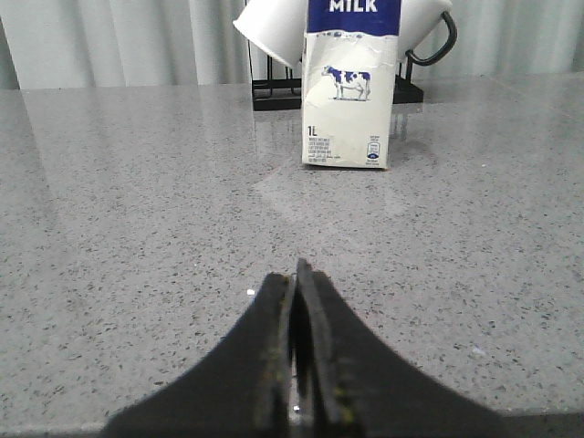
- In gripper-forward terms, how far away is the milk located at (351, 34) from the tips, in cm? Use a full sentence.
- Measured along the approach axis, the fingertips are short of the milk located at (351, 34) by 26.5 centimeters.
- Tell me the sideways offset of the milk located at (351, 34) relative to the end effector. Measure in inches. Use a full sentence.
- Measured left/right from the fingertips, the milk located at (351, 34) sits 1.9 inches to the right.
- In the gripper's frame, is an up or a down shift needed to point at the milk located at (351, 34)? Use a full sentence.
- For pointing at the milk located at (351, 34), the required vertical shift in gripper coordinates is up.
